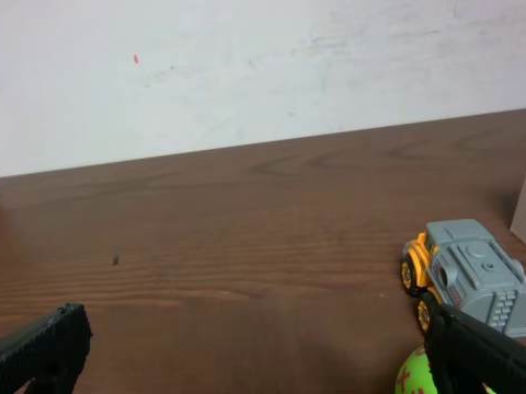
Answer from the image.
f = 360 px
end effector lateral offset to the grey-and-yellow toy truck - Right: 13.5 centimeters.
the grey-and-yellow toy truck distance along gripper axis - 11.1 centimeters.
